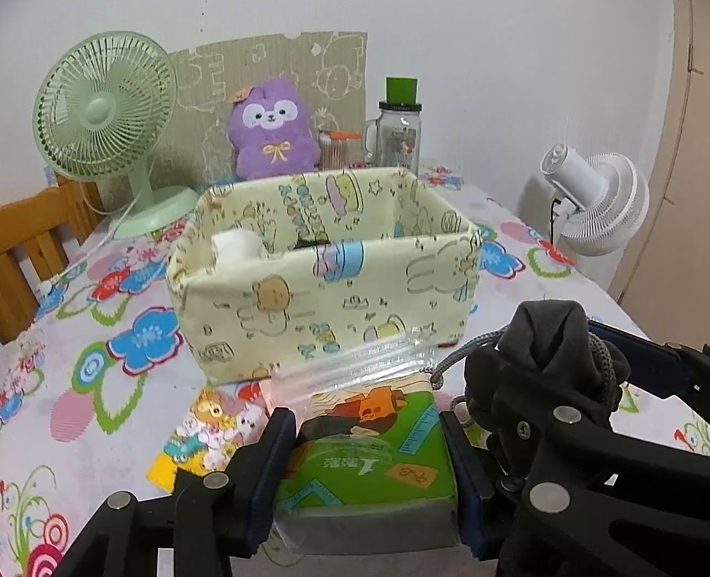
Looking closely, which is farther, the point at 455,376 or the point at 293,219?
the point at 293,219

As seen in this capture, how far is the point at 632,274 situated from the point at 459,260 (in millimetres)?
1269

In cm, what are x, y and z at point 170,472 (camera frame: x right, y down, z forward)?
(-10.6, 10.0, 15.0)

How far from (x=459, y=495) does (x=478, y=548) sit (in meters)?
0.02

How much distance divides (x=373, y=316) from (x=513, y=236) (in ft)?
0.98

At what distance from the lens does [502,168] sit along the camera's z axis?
758mm

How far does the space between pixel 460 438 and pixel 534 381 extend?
0.091ft

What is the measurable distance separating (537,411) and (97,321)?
390mm

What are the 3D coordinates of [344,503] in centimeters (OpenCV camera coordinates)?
(-0.3, 5.4, 7.4)

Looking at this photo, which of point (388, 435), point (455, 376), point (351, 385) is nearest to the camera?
point (388, 435)

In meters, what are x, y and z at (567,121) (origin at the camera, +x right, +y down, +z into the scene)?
(0.563, -0.472, 0.707)

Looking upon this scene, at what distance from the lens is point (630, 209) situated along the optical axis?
54.2 centimetres

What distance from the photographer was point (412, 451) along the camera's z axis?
91mm

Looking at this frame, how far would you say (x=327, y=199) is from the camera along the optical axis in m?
0.32

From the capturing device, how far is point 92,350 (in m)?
0.25

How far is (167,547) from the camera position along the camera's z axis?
5.5 cm

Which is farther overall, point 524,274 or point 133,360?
point 524,274

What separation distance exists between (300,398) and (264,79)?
0.58 metres

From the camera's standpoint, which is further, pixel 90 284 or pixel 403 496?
pixel 90 284

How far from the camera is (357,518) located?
0.07m

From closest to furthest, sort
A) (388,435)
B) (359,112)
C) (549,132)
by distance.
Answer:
(388,435) < (359,112) < (549,132)

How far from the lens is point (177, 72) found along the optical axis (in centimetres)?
46.6

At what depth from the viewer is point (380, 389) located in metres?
0.13
